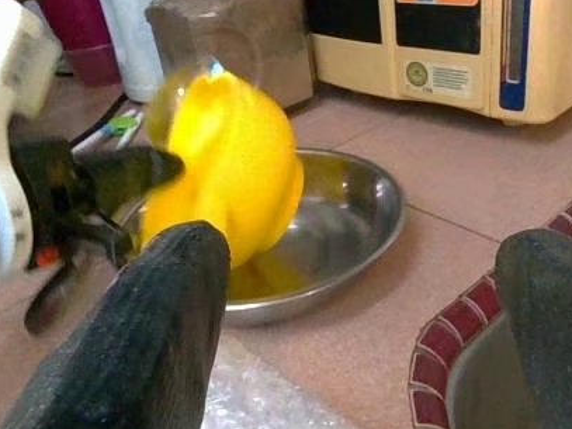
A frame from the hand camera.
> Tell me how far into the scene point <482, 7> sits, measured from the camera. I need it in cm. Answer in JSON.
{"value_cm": 36.5}
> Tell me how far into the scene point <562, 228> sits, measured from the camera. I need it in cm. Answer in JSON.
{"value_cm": 31.8}
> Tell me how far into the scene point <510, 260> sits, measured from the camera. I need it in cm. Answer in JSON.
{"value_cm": 9.8}
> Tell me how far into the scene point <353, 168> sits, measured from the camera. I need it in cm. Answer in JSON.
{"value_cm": 36.0}
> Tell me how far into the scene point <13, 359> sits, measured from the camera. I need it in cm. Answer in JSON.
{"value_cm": 29.6}
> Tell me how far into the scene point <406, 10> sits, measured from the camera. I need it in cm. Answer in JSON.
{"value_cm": 40.9}
